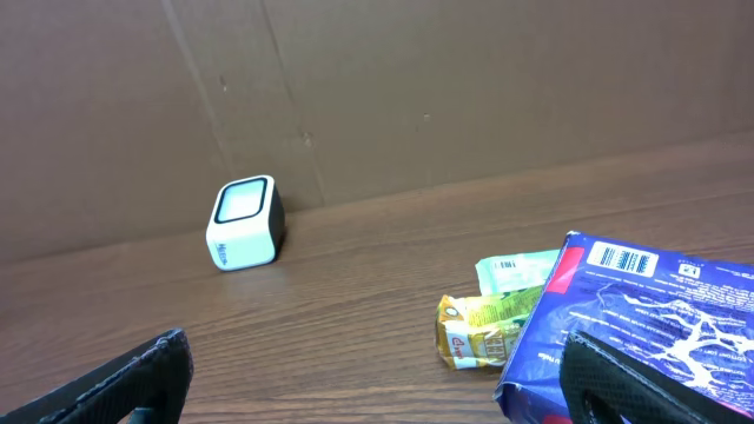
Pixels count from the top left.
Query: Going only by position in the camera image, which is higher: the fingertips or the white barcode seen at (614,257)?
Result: the white barcode seen at (614,257)
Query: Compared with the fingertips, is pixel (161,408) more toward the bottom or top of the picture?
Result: bottom
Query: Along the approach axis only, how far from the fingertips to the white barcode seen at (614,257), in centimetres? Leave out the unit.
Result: 11.8
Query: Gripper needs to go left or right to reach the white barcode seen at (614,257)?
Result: right
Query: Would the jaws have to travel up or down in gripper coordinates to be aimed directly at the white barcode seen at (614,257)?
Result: down
